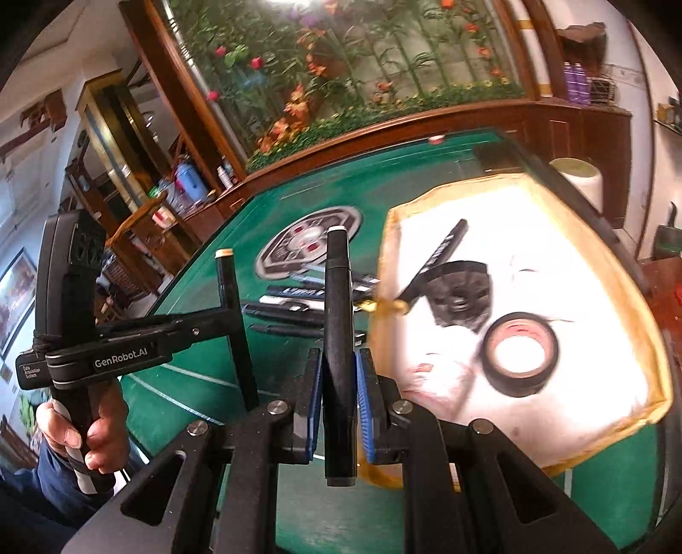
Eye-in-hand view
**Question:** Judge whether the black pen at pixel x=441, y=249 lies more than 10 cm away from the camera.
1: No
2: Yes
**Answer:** 2

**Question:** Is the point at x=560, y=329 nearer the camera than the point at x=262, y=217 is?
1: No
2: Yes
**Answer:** 2

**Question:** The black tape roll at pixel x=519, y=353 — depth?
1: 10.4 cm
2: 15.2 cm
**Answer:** 2

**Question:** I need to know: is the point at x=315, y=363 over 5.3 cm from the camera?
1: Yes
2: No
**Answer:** 1

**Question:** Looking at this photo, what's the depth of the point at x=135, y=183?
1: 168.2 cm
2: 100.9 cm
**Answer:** 1

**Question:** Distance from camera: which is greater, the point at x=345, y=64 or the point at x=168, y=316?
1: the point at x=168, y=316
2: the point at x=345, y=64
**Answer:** 2

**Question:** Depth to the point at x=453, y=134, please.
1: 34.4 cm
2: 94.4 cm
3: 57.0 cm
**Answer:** 3

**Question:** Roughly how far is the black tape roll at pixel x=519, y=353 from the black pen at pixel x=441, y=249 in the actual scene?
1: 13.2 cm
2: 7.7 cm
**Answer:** 1

